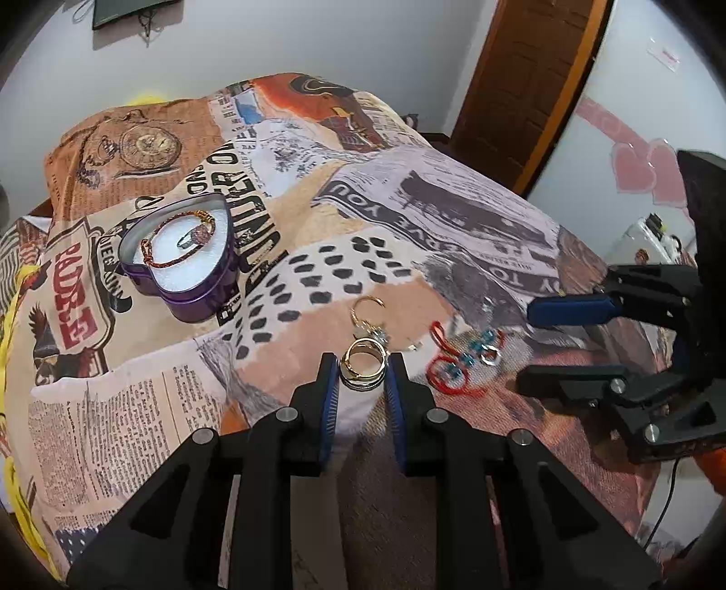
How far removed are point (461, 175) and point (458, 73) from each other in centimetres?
199.2

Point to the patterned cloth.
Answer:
(135,408)

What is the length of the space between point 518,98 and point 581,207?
1.029 metres

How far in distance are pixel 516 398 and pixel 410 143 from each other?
48.7cm

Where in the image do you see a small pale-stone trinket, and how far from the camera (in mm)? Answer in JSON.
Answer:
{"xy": [379, 336], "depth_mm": 137}

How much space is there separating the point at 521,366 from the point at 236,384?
142 mm

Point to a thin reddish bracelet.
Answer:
[181,240]

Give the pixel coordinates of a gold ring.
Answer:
(363, 368)

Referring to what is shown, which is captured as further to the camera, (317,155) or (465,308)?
(317,155)

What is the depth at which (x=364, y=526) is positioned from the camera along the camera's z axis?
0.240ft

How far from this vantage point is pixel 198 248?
0.172m

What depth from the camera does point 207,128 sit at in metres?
0.441

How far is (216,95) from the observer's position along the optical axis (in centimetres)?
52.1

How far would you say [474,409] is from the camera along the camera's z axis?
0.110 m

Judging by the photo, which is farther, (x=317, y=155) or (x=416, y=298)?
(x=317, y=155)

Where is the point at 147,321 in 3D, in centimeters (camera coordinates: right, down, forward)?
(-16.1, 2.1, 16.1)

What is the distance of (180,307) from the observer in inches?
6.09

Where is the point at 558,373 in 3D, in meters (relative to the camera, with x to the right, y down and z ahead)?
(0.082, 0.034, 0.093)

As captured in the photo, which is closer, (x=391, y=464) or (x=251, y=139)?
(x=391, y=464)

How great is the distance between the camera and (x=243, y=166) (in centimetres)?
28.4

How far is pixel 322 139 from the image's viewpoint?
0.373 meters
